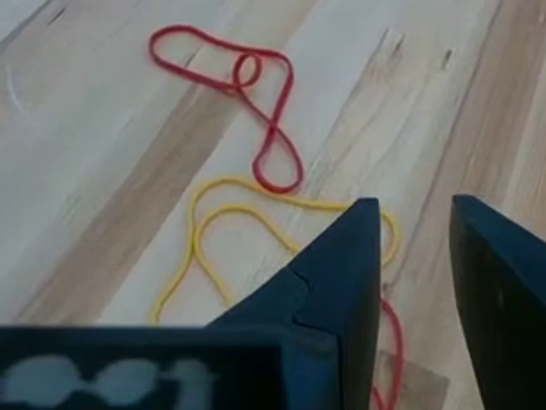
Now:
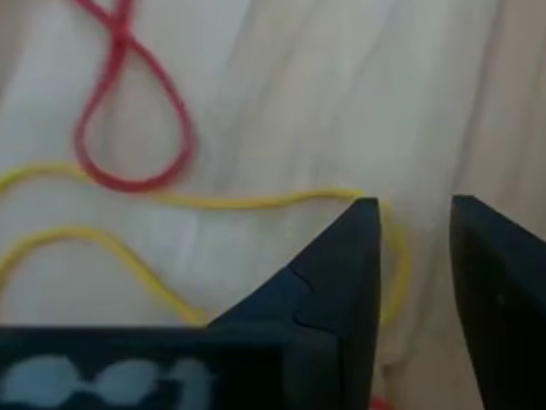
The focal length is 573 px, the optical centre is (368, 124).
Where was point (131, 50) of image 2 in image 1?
[277, 133]
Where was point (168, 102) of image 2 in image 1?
[292, 160]
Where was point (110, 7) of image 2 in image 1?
[269, 116]
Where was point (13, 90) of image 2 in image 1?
[220, 146]
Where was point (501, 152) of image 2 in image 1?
[446, 199]
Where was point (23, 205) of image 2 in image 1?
[220, 194]
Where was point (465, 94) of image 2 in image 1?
[431, 172]
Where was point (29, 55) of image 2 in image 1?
[229, 132]
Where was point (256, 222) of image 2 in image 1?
[328, 214]
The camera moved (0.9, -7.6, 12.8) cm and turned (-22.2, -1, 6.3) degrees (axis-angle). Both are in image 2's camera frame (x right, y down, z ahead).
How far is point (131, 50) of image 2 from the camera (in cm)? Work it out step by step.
Match in image 1: (277, 133)
Lens distortion: small
Corrected for the turn = (277, 133) rotated by (22.2, 1, -6.3) degrees = (270, -88)
Parallax in x = 270 − 131 = 139 px
Pixels from centre = 270 − 368 = -98 px
Depth = (focal length × move right − pixels from centre × move ahead) ÷ parallax = (573 × 0.9 − (-98) × 12.8) ÷ 139 = (515.7 − (-1254.4)) ÷ 139 = 1770.1 ÷ 139 = 12.7 cm
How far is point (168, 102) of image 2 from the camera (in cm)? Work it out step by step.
Match in image 1: (292, 160)
Lens distortion: small
Corrected for the turn = (292, 160) rotated by (22.2, 1, -6.3) degrees = (291, -60)
Parallax in y = -60 − 102 = -162 px
Pixels from centre = -60 − 124 = -184 px
Depth = (focal length × move down − pixels from centre × move ahead) ÷ parallax = (573 × (-7.6) − (-184) × 12.8) ÷ (-162) = (-4354.8 − (-2355.2)) ÷ (-162) = -1999.6 ÷ (-162) = 12.3 cm
